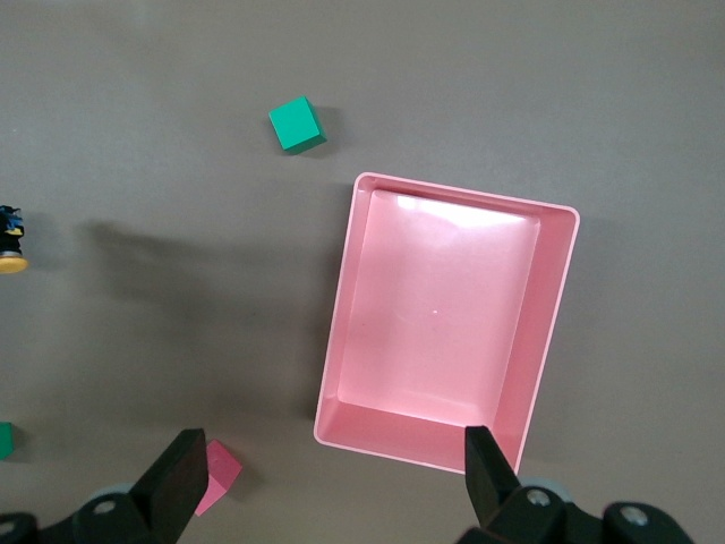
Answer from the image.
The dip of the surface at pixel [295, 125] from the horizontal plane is 4°.
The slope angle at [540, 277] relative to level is 86°.
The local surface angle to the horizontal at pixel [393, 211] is 1°.
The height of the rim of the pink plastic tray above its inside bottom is 9 centimeters.
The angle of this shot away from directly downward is 10°.
